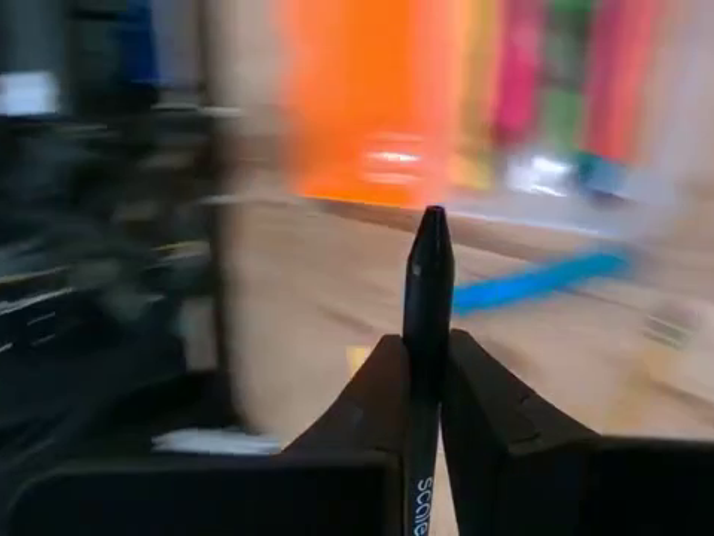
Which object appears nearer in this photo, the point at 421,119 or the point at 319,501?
the point at 319,501

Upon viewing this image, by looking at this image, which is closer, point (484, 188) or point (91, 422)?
point (484, 188)

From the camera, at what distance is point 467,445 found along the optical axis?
0.235ft

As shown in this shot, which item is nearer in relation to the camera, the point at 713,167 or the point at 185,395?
the point at 713,167

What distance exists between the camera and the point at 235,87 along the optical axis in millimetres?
568

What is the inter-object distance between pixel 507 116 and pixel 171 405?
0.60 metres

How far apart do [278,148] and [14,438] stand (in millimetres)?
458

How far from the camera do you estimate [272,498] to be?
35mm

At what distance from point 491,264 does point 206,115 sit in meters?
0.46

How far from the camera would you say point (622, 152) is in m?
0.22

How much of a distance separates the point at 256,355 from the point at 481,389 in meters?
0.59

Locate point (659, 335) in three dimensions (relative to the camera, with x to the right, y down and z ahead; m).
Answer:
(0.144, 0.032, 0.223)

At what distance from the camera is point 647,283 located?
22.4 cm

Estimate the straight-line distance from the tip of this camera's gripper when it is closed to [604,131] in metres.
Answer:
0.17

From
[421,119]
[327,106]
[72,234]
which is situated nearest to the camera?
[421,119]

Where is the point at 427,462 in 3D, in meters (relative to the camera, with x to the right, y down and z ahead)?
(0.015, 0.040, 0.098)

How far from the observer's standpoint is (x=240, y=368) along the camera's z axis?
2.260ft

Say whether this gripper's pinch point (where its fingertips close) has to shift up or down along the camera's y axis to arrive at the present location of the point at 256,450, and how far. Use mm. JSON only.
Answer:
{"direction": "down", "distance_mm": 223}

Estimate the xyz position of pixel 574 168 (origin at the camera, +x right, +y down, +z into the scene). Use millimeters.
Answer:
(111, -50, 240)

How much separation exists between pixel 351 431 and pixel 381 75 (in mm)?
324

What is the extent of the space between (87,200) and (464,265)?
33.6 cm

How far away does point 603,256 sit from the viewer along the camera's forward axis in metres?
0.24

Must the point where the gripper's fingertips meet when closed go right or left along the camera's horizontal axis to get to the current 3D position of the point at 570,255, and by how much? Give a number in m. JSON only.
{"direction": "right", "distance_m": 0.101}

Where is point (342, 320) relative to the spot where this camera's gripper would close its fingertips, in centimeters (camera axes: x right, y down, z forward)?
(-2.7, 3.0, 34.1)

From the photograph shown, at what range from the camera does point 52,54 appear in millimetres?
794

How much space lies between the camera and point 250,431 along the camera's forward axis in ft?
2.25

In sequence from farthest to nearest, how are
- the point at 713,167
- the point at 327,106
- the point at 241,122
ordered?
the point at 241,122 > the point at 327,106 > the point at 713,167
